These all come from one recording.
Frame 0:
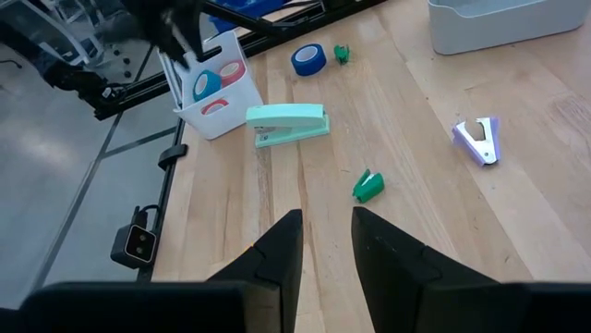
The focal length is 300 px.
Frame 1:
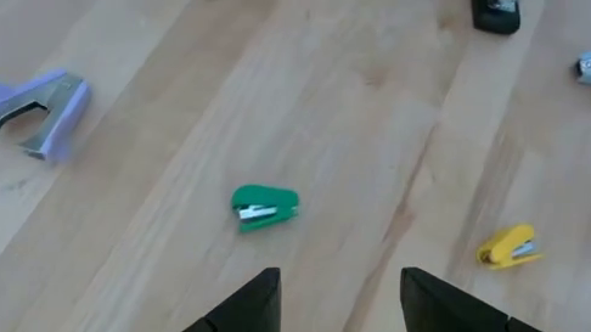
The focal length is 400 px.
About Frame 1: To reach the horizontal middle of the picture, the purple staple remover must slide right.
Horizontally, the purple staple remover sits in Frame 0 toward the right.
